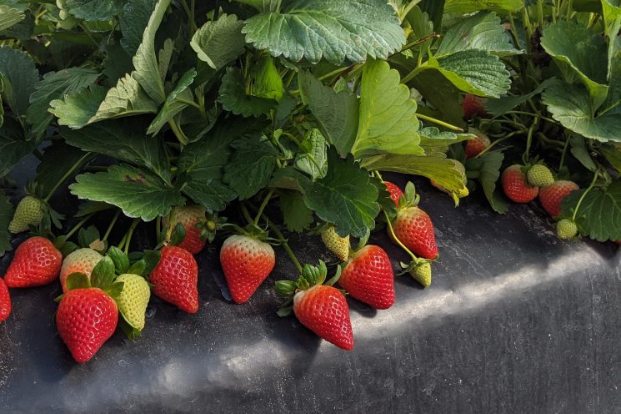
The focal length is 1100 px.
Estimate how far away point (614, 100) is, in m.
0.769
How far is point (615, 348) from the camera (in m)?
0.818
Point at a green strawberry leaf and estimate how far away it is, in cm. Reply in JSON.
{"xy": [328, 27], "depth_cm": 62.0}
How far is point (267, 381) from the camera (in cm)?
65.2
